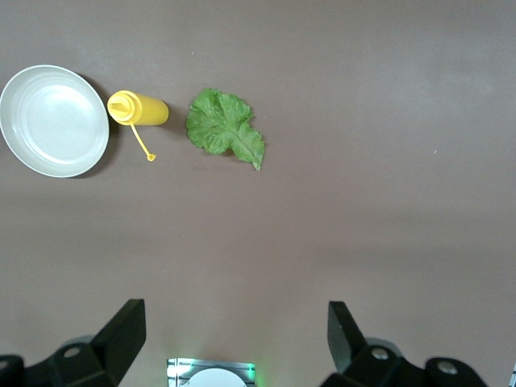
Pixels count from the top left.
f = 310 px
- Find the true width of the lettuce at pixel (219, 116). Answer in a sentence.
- For the lettuce at pixel (219, 116), the width is 14.0 cm.
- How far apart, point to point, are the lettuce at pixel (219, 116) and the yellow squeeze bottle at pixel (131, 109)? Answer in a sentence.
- The lettuce at pixel (219, 116) and the yellow squeeze bottle at pixel (131, 109) are 17.0 cm apart.
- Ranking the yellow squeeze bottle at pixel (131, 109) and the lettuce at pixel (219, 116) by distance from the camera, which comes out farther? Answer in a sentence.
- Seen from the camera, of the yellow squeeze bottle at pixel (131, 109) and the lettuce at pixel (219, 116) the further one is the lettuce.
